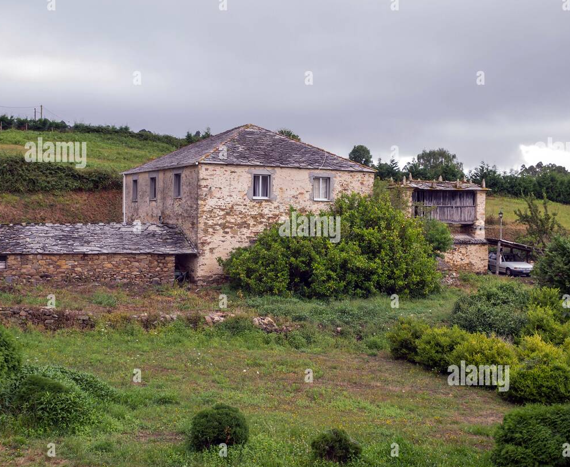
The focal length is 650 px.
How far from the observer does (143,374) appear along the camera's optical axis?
49.3 ft

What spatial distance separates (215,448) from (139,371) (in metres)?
5.62

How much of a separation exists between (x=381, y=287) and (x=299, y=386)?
11.9 m

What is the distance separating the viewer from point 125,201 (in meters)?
35.9

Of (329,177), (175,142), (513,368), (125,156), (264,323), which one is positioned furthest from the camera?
(175,142)

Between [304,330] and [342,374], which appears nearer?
[342,374]

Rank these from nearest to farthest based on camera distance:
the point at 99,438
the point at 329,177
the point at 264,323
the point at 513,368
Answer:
the point at 99,438, the point at 513,368, the point at 264,323, the point at 329,177

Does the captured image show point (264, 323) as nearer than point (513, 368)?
No

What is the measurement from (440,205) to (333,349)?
22.6 metres

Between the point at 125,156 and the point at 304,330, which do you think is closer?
the point at 304,330

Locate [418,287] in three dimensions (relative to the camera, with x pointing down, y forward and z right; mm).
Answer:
(2246, 26887, 5612)

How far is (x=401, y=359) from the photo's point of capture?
19020mm

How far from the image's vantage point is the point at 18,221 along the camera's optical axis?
38670 mm

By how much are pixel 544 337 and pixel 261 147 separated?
50.7 ft

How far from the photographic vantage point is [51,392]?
10976 millimetres

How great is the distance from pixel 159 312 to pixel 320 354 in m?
5.35

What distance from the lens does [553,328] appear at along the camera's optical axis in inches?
732

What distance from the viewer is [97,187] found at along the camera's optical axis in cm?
4350

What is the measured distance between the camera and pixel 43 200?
41.3 metres

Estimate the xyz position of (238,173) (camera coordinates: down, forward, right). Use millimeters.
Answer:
(-2521, 27487, -1938)

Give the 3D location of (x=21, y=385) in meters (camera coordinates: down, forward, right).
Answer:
(2.65, 11.37, -4.59)

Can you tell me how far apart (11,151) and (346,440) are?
4065cm

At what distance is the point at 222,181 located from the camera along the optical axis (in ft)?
89.2
